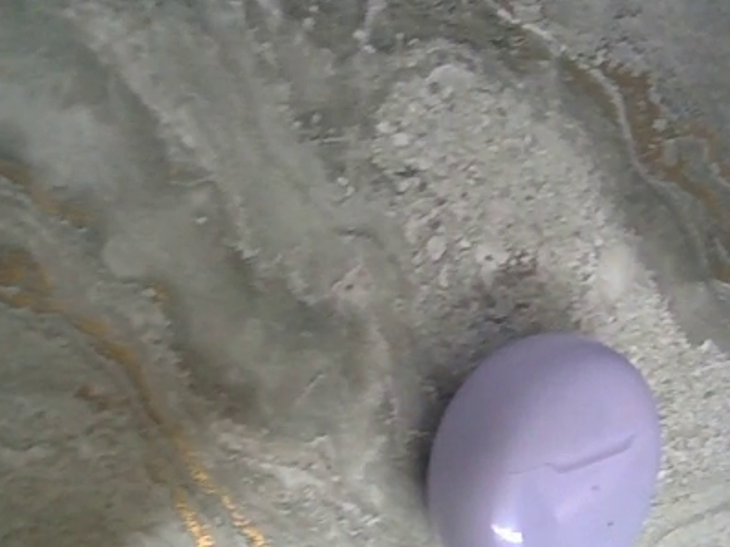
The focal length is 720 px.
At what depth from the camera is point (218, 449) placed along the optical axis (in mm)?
106

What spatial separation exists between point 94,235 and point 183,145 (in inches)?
0.67

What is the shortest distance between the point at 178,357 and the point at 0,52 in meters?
0.043

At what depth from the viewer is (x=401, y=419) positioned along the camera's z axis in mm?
123

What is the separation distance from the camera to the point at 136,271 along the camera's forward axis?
99 millimetres

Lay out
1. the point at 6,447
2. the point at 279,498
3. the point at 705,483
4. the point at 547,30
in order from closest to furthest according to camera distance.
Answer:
the point at 6,447 < the point at 279,498 < the point at 547,30 < the point at 705,483

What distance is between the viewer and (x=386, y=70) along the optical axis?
0.381 feet

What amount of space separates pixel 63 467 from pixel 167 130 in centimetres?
4.7

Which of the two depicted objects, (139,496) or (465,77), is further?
(465,77)

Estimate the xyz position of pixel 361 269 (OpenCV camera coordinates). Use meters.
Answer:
(0.000, 0.000, 0.117)

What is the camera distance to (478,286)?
0.130 metres

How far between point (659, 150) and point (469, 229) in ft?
0.177

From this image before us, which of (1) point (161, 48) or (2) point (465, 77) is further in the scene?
(2) point (465, 77)

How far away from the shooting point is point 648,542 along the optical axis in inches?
6.48

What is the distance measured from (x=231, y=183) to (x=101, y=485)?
4.6 cm

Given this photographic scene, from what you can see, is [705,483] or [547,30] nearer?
[547,30]

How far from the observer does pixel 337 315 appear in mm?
115

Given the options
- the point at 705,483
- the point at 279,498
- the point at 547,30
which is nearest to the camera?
the point at 279,498

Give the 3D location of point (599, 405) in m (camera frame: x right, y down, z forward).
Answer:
(0.040, 0.023, 0.120)

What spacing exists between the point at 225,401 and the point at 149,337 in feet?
0.049

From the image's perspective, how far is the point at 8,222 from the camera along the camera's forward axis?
0.090 metres

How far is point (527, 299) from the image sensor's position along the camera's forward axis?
0.136 meters

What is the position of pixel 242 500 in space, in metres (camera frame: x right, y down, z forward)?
(-0.019, 0.035, 0.109)
